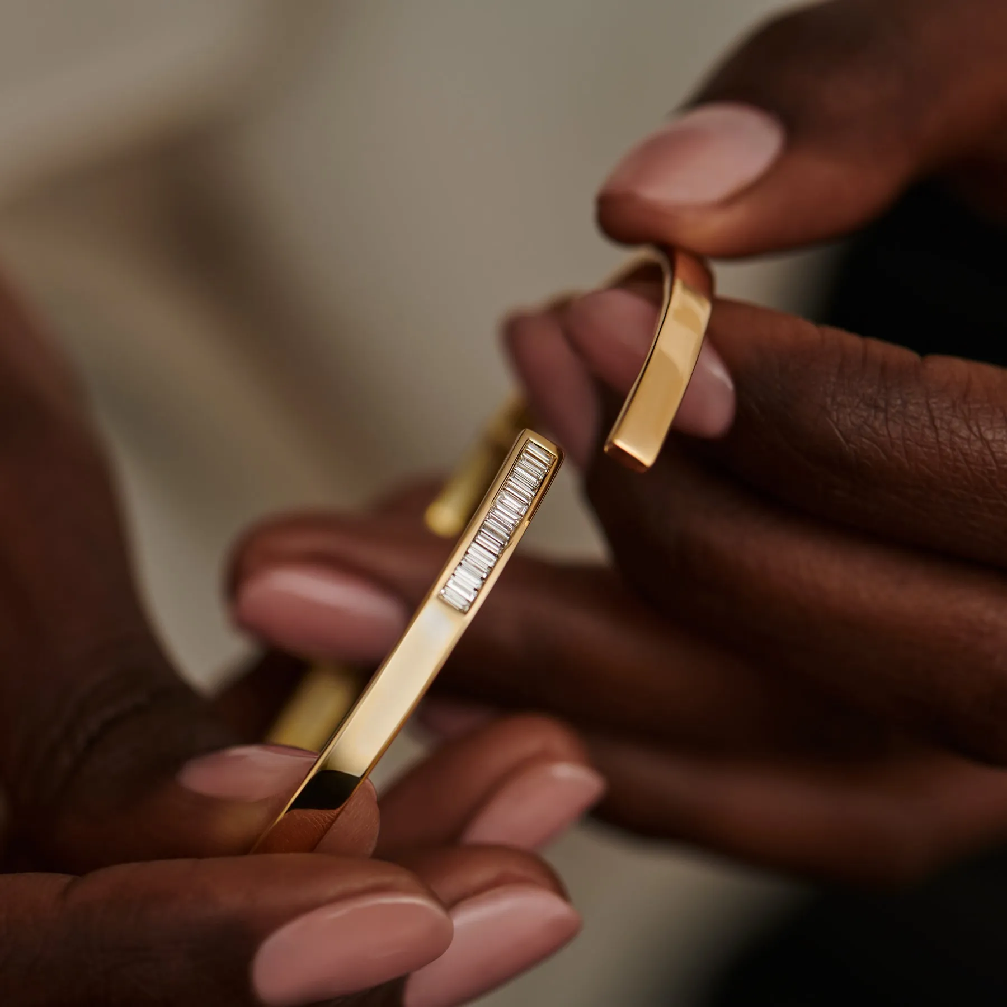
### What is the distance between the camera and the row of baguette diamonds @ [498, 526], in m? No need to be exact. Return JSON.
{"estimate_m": 0.14}

